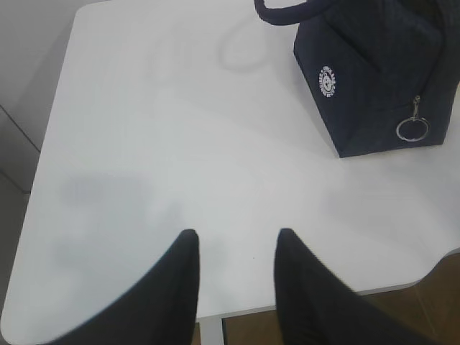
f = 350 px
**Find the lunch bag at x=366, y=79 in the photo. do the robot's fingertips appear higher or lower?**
Lower

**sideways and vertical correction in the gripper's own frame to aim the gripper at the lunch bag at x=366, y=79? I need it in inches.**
Right by 4.6 inches, up by 1.2 inches

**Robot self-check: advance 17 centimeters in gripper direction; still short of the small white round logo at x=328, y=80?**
Yes

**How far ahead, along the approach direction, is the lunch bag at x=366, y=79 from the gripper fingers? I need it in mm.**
220 millimeters

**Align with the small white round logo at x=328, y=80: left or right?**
Right

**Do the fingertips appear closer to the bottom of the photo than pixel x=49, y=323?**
No

